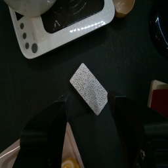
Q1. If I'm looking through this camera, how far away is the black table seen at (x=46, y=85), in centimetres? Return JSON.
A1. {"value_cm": 21.3}

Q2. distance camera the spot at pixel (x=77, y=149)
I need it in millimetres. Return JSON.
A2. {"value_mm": 199}

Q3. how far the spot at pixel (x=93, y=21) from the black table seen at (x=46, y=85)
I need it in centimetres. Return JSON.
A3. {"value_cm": 13.3}

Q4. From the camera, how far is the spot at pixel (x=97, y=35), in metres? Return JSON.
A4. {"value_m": 0.222}

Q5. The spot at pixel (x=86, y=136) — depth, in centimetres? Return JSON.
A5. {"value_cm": 21.1}

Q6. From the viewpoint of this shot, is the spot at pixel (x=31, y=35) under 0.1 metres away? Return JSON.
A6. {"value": false}

